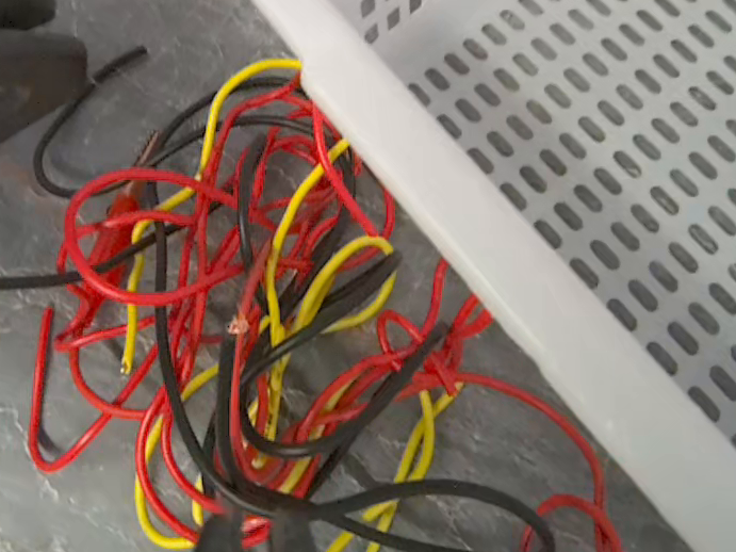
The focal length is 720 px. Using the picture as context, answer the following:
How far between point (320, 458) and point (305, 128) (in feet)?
0.328

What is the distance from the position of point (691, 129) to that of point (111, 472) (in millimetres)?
222

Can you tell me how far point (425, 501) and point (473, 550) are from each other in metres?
0.018

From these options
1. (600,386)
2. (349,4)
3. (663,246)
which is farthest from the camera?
(663,246)

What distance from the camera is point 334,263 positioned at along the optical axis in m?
0.226

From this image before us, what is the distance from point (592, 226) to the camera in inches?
10.04

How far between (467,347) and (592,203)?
63 millimetres

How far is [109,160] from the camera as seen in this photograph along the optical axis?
0.251 metres

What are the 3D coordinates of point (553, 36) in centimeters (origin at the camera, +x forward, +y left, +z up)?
(27.0, -6.7, 8.4)

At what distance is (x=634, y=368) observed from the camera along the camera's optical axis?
14.2cm

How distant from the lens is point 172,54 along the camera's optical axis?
263mm

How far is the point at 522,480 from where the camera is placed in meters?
0.241

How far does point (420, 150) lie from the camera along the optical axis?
148 millimetres

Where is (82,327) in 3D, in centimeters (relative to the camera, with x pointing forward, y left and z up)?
(23.4, 9.6, -1.6)

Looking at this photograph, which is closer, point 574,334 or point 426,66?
point 574,334

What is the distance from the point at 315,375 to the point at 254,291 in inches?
1.40

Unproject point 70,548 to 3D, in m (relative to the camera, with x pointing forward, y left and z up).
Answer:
(0.222, 0.091, -0.076)

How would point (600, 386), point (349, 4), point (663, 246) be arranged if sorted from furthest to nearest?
point (663, 246) > point (349, 4) > point (600, 386)

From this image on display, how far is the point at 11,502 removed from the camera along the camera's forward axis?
223mm

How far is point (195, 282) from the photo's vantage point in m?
0.210

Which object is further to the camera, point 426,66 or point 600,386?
point 426,66

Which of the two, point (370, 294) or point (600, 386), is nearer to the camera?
point (600, 386)

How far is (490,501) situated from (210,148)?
0.128 m
